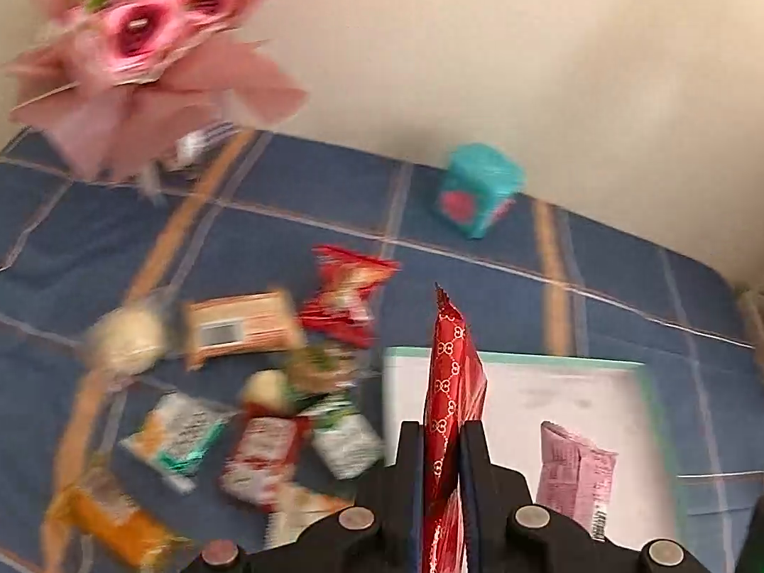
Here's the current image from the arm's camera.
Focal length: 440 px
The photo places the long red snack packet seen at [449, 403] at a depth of 11.0cm.
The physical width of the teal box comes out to 8.3cm.
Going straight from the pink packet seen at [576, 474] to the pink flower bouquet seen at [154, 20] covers 47.3cm.
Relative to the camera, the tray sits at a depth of 40.9cm.
